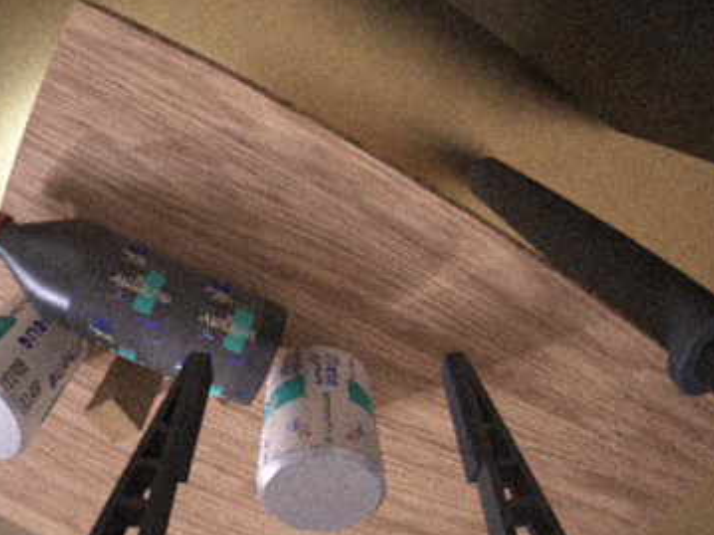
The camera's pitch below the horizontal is 67°.
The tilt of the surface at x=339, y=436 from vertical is 0°.
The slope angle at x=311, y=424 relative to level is 90°.
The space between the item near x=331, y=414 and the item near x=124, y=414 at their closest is 72 millimeters.
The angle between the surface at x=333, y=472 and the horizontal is 0°.
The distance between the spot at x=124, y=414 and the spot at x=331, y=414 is 122 millimeters.
